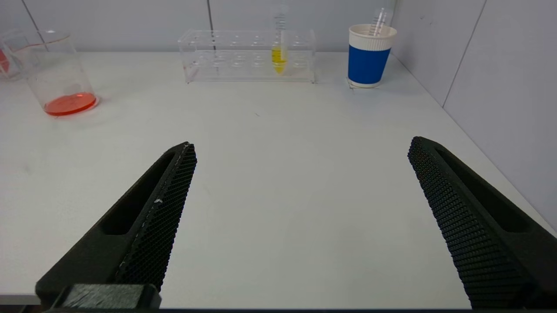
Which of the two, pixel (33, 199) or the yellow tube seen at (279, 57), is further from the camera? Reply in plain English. When pixel (33, 199) and the yellow tube seen at (279, 57) are compared by camera distance, the farther is the yellow tube seen at (279, 57).
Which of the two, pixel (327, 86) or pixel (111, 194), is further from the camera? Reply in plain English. When pixel (327, 86) and pixel (111, 194) are compared by camera distance, the farther is pixel (327, 86).
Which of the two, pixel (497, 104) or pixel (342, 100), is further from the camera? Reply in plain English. When pixel (497, 104) and pixel (342, 100) are compared by camera distance, the farther is pixel (342, 100).
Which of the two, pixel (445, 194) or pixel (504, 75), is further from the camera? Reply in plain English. When pixel (445, 194) and pixel (504, 75) are compared by camera distance, the farther is pixel (504, 75).
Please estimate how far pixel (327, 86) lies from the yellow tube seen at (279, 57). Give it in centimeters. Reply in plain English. Pixel (327, 86) and the yellow tube seen at (279, 57) are 10.0 centimetres apart.
